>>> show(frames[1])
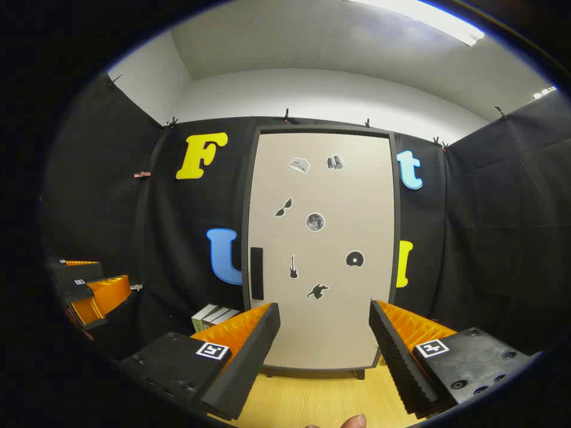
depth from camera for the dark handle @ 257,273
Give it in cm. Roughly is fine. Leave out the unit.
43
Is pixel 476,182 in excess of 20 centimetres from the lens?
Yes
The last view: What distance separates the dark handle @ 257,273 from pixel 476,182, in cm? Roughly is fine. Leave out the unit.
92
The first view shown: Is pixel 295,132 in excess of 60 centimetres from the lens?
No
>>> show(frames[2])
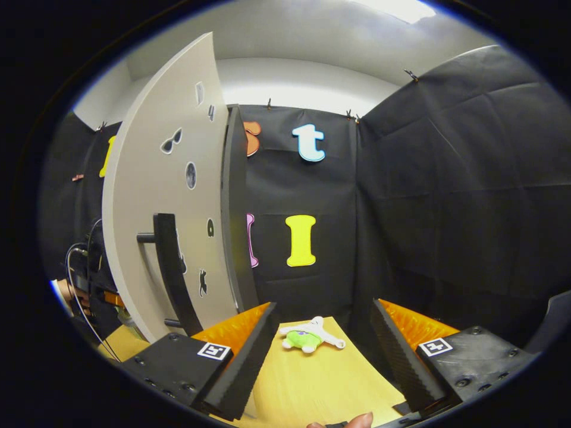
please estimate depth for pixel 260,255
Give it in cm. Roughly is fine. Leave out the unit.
87
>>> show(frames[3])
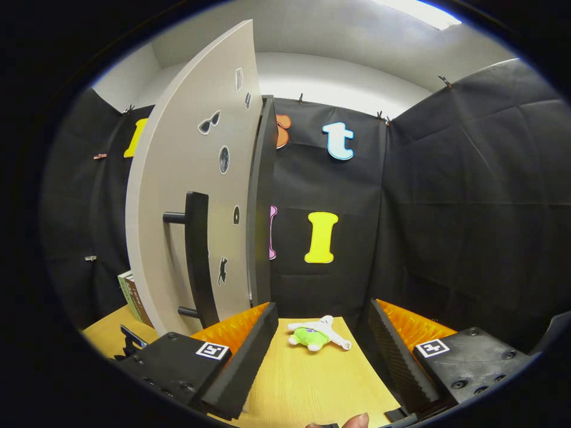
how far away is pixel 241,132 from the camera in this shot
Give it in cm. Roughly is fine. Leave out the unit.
29
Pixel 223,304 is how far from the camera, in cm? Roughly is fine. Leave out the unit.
23
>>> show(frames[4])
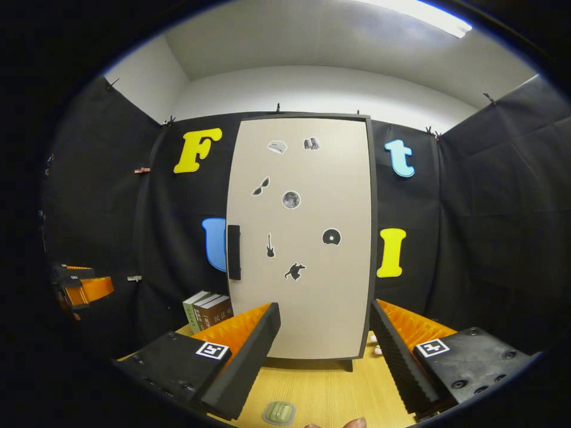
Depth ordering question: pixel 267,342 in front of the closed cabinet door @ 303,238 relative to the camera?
Yes
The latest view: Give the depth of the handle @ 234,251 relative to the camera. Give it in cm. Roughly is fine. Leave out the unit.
46
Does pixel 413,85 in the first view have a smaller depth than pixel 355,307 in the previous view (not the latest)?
No
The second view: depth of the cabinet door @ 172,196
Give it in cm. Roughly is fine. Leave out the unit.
18
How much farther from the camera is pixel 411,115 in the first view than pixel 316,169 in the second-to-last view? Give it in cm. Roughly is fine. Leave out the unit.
20
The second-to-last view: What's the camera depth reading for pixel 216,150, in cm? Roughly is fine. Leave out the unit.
20
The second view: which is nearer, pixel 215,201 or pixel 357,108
pixel 215,201
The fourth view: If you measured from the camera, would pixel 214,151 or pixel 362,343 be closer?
pixel 362,343
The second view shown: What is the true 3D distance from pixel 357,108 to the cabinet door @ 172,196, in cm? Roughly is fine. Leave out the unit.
127
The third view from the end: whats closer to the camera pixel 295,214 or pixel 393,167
pixel 393,167
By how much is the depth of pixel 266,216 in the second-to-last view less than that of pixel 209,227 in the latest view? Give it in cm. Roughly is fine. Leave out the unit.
38
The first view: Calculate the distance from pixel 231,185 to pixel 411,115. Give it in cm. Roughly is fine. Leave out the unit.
145
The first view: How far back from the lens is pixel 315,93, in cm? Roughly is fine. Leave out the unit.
114
